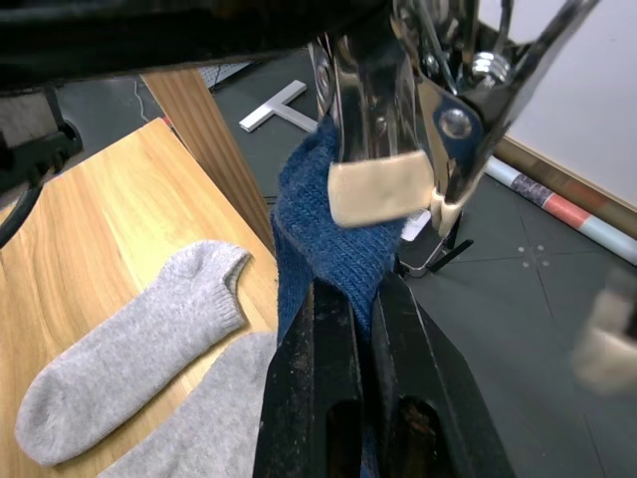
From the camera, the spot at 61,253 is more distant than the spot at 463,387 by 0.306 m.
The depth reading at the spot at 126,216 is 0.375 m.
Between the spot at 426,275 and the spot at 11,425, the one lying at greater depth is the spot at 426,275.
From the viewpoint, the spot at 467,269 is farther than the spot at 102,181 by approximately 0.540 m.
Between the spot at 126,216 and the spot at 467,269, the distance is 0.812 m.
